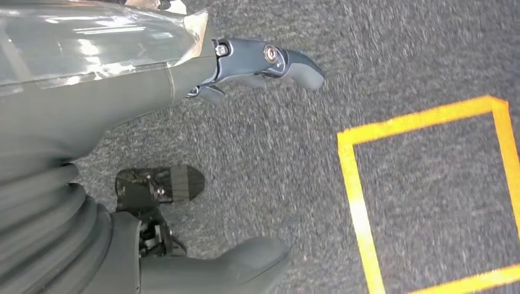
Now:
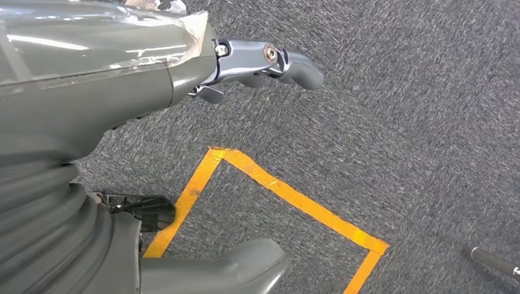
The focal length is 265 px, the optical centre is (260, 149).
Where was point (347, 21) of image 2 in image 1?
out of view
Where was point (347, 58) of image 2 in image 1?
out of view
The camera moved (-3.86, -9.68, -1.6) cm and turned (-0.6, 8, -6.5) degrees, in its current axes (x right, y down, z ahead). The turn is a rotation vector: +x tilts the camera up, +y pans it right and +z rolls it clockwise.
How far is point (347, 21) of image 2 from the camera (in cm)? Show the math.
Match in image 1: out of view, so can't triangulate
Estimated depth ≈ 38.3 cm
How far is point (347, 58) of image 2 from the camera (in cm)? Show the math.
Match in image 1: out of view, so can't triangulate
Estimated depth ≈ 39.0 cm
